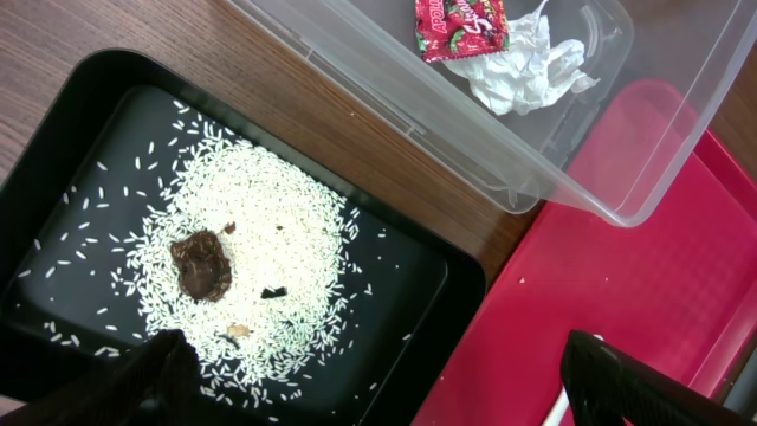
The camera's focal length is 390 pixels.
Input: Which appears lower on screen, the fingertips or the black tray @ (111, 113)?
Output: the fingertips
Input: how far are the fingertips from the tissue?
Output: 213 millimeters
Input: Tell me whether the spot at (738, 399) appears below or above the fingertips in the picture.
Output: below
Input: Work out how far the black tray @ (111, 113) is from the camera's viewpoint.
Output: 218 millimeters
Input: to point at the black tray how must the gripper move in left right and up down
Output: 153 millimeters to the left and 28 millimeters up
